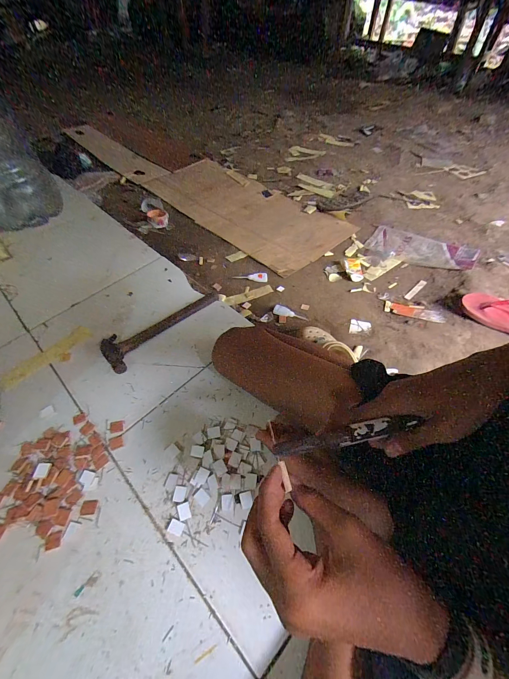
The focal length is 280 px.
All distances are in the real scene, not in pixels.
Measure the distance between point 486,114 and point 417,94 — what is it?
561 mm

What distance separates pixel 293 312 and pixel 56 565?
72.4cm

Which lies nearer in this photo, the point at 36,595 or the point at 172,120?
the point at 36,595

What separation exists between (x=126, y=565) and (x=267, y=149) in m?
1.887

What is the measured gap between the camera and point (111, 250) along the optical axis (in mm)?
853

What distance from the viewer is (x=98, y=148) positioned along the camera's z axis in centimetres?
158.1

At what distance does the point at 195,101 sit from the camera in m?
1.389

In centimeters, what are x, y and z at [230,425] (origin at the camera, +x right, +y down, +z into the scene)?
(-4.6, 16.3, 52.5)

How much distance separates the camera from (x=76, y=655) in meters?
0.359

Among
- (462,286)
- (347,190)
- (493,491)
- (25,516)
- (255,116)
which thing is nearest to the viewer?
(493,491)

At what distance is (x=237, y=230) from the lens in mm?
1162

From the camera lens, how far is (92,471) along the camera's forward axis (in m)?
0.483

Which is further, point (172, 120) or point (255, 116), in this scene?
point (255, 116)

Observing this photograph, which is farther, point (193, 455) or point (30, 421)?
point (30, 421)

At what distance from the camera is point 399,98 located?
208.1 centimetres

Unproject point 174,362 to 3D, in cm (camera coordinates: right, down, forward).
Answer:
(-17.8, 5.2, 61.6)

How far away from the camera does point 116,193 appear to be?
1412 millimetres

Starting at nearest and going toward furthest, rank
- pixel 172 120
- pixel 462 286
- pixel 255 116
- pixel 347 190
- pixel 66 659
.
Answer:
pixel 66 659 → pixel 462 286 → pixel 347 190 → pixel 172 120 → pixel 255 116

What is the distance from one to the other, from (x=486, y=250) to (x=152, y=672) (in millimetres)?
1362

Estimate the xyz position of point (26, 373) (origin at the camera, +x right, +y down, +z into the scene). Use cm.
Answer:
(-50.0, 7.5, 60.6)

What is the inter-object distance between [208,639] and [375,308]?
84.3 cm

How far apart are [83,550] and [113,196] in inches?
59.78

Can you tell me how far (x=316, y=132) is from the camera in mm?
1739
